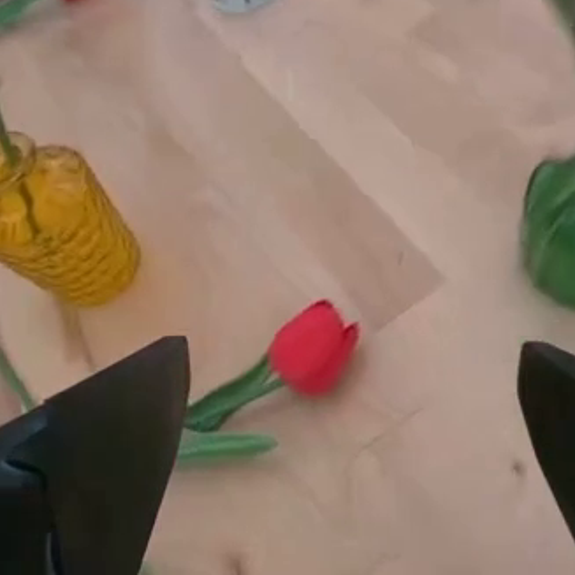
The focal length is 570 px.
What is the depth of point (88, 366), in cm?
32.8
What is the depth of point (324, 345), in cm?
27.0
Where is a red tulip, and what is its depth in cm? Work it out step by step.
Position in the image: (315, 340)
Edges: (287, 382), (340, 317)
Span in pixels = √((340 - 287)² + (382 - 317)²) = 84 px
Actual span ≈ 4.0 cm
Distance = focal length × actual span / span in pixels = 570 × 4.0 / 84 = 27.1 cm
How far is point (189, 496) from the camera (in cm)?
27.5
